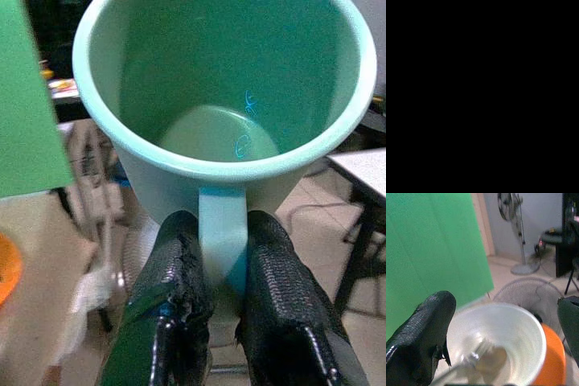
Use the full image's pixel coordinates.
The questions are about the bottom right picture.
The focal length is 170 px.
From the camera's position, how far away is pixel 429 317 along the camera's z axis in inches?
2.73

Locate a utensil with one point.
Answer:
(482, 353)

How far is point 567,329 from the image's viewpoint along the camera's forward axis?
0.088 meters

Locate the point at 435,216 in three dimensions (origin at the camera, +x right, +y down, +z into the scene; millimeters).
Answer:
(-96, -151, 343)

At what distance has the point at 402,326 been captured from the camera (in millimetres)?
65

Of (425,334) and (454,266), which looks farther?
(454,266)

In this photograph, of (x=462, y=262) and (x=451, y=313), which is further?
(x=462, y=262)

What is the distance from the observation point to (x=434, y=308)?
0.247 feet

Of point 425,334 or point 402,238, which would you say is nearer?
point 425,334

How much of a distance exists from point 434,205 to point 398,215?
0.072 metres

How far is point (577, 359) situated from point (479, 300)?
38.7cm

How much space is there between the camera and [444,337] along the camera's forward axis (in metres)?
0.085

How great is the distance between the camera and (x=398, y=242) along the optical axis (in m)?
0.328

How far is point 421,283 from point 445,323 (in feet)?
1.023

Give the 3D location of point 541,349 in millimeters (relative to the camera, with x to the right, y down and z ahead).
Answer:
(83, 84, 225)

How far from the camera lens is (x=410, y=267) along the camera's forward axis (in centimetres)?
35.2

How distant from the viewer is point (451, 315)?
0.098 m

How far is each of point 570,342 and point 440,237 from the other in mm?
339
